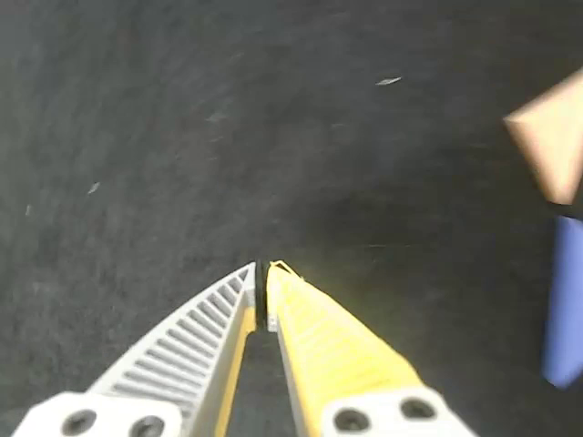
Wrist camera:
(1) what depth is the desk @ (182, 109) at
Answer in a sentence.
Solution: From where the picture was taken, the desk @ (182, 109) is about 15.0cm away.
(2) Estimate the camera's range to point (567, 218). Tell me briefly.
Solution: Looking through the camera, point (567, 218) is about 15.5cm away.
(3) What's the distance from my viewpoint to point (128, 379)? Answer in a sentence.
Solution: From the look of it, point (128, 379) is 8.3cm from the camera.
(4) i need the depth for point (544, 164)
Tell me briefly.
Solution: Along the camera's viewing axis, point (544, 164) is 15.1cm out.
(5) Where along the depth axis is point (280, 32), counting from the camera? Tell me briefly.
Solution: Along the camera's viewing axis, point (280, 32) is 14.4cm out.
(6) What's the distance from my viewpoint to point (223, 112)? Answer in a sentence.
Solution: Seen from the camera, point (223, 112) lies at a depth of 15.0cm.
(7) Q: distance between point (223, 112) and point (128, 379)? Tell me briefly.
Solution: From point (223, 112) to point (128, 379) it is 9.7cm.
(8) Next, the distance between point (280, 32) and point (567, 218). Tell me briefly.
Solution: Point (280, 32) and point (567, 218) are 12.6cm apart.
